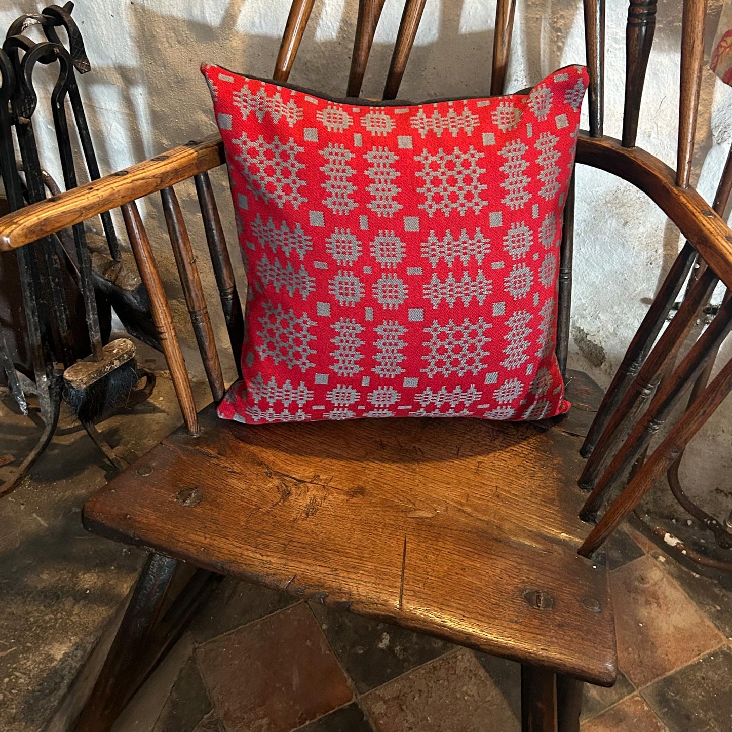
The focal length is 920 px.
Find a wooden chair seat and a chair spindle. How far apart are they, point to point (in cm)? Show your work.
Wooden chair seat: at (388, 524), depth ≈ 97.3 cm
Chair spindle: at (161, 313), depth ≈ 101.2 cm
Difference in the image plane ≈ 33.4 cm
Depth difference = 101.2 - 97.3 = 3.9 cm
Straight-line distance = √(difference in the image plane² + depth difference²) = √(33.4² + 3.9²) = 33.6 cm
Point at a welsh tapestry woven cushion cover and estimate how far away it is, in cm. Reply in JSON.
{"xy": [398, 252], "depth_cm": 95.2}
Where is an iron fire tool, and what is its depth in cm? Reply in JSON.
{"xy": [115, 355], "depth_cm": 136.1}
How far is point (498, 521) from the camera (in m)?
0.984
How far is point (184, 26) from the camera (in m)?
1.259
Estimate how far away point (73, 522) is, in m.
1.324
